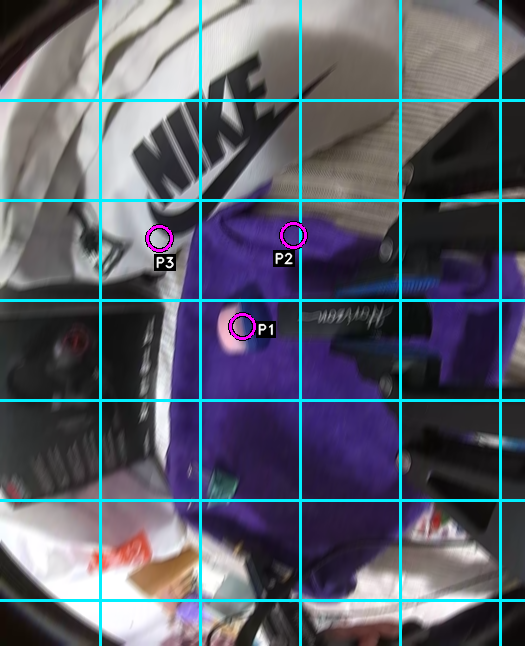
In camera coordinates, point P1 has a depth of 7 in.
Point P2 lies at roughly 5 in from the camera.
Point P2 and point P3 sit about 4 in from each other.
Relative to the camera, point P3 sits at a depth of 6 in.
